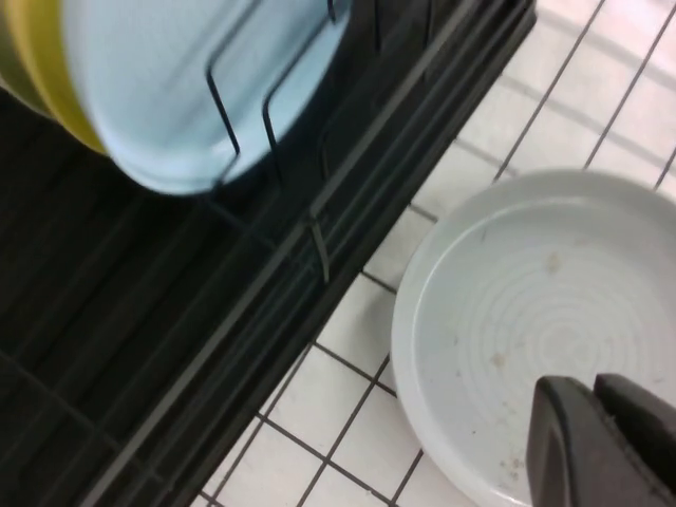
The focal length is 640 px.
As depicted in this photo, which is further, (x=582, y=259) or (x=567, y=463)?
(x=582, y=259)

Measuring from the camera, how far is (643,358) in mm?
340

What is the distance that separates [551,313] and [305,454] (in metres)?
0.154

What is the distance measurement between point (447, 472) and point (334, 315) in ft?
0.344

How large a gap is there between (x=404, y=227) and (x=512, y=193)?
6.8cm

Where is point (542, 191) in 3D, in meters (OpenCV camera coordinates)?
(0.110, -0.037, 0.352)

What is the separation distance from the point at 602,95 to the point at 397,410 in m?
0.235

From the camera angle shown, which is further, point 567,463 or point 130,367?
point 130,367

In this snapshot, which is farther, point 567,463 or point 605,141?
point 605,141

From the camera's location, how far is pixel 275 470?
1.144 feet

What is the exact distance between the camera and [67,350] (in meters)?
0.355

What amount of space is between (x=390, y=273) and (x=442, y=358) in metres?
0.063

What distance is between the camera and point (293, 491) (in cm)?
34.6

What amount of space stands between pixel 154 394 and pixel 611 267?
256 mm

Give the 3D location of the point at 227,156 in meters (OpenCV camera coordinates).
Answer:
(-0.060, -0.055, 0.343)

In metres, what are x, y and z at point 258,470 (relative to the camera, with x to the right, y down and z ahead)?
(-0.044, 0.114, 0.348)

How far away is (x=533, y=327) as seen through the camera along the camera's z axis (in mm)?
347

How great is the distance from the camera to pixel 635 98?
407 millimetres

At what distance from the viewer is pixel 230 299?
0.363 m

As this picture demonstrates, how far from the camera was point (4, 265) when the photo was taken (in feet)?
1.207

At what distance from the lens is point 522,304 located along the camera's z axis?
350 millimetres
